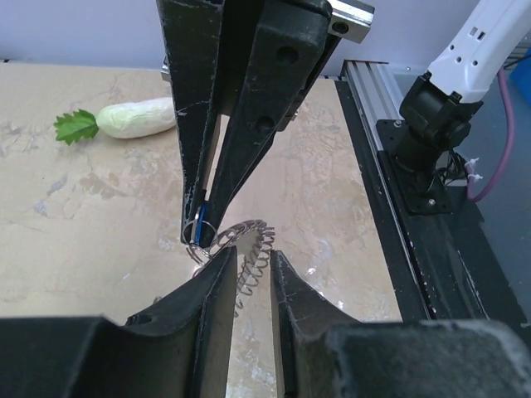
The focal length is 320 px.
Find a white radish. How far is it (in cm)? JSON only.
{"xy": [146, 118], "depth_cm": 48.0}
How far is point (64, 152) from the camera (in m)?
0.479
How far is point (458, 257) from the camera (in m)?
0.428
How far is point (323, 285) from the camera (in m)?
0.394
